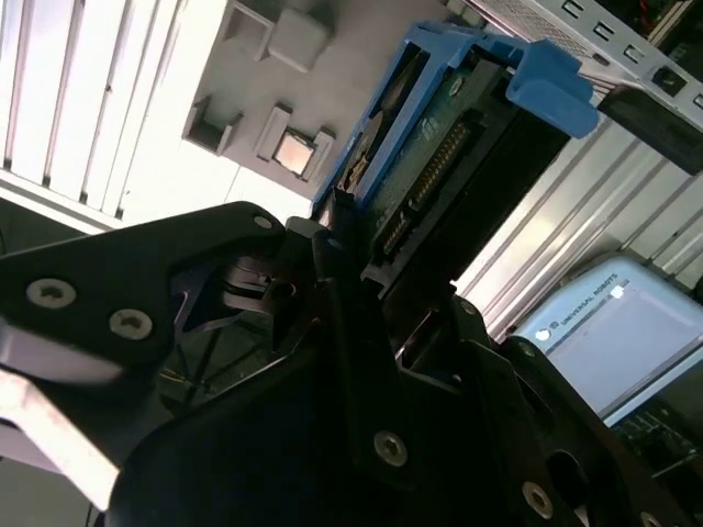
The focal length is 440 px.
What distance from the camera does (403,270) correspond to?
117 millimetres

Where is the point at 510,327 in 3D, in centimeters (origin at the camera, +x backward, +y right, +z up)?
(-54.2, 20.0, -8.3)

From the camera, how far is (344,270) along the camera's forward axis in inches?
4.16

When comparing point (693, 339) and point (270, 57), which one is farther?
point (693, 339)

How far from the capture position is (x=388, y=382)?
77mm

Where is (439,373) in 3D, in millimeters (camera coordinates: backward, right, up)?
(-111, 23, -29)

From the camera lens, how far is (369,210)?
0.14 metres

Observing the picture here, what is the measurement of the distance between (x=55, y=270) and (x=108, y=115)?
0.43 meters

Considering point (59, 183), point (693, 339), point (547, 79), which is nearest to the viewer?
point (547, 79)

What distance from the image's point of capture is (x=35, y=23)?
38.8 centimetres

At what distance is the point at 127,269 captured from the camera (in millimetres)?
78

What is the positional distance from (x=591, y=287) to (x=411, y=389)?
0.46 metres

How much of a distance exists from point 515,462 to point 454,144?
72mm

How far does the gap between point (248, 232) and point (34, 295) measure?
1.85 inches

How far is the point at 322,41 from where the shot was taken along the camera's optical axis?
26.1 centimetres

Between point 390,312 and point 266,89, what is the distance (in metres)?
0.34

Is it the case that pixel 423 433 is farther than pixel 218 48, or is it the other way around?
pixel 218 48

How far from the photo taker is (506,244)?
1.625 ft

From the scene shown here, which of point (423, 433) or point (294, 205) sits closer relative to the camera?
point (423, 433)

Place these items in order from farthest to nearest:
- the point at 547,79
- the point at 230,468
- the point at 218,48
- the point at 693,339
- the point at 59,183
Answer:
the point at 693,339, the point at 59,183, the point at 218,48, the point at 547,79, the point at 230,468

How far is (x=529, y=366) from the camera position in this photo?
0.11 meters

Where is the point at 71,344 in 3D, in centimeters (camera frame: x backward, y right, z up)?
(-6.1, -4.0, -1.2)
